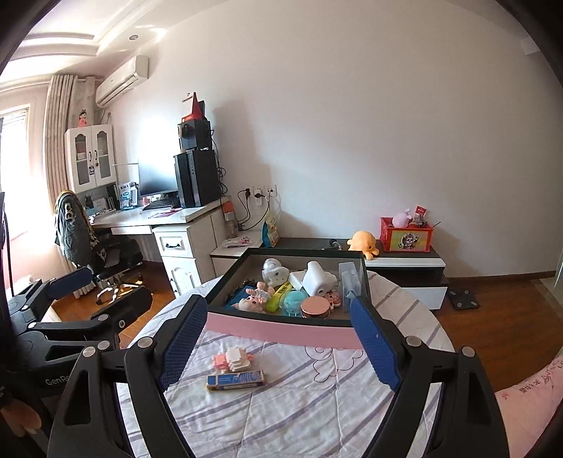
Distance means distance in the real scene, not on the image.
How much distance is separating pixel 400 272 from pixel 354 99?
1.14 meters

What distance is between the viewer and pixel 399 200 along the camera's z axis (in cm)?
130.0

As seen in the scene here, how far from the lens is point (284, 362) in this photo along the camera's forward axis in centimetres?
28.5

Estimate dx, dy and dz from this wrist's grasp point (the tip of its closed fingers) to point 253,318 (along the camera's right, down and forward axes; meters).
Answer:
(-0.037, 0.081, 0.187)

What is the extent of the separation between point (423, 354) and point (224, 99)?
1753mm

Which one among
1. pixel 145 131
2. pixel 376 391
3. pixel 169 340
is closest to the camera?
pixel 169 340

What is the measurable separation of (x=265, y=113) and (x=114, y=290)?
1.98 meters

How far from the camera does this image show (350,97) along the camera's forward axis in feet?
3.76

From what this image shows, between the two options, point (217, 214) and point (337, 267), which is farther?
point (217, 214)

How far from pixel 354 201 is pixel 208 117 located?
125.9 cm

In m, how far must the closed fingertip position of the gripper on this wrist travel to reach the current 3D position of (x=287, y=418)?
0.19

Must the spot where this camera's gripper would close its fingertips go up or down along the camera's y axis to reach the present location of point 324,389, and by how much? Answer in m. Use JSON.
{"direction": "down", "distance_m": 0.157}

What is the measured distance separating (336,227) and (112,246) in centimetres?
184.4

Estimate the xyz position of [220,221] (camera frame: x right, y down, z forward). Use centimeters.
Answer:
(-39.9, -14.4, 149.1)

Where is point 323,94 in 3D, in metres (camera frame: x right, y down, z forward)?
(0.309, -0.974, 1.183)

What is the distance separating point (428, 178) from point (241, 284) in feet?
4.67

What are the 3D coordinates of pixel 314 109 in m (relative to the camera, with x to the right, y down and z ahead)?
(0.248, -0.878, 1.234)

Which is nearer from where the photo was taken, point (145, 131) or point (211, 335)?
point (211, 335)

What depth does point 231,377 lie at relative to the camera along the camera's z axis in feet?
0.82

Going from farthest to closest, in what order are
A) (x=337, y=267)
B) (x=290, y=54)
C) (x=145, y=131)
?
(x=145, y=131), (x=290, y=54), (x=337, y=267)

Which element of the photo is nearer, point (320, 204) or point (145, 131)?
point (320, 204)

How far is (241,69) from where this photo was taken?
1.23 meters

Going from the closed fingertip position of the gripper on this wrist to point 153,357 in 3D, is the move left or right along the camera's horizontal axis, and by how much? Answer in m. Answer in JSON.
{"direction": "left", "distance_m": 0.048}

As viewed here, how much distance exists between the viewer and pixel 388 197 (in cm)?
131.5

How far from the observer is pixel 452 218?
1213 mm

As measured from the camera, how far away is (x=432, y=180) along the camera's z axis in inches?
46.39

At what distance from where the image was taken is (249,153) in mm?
1454
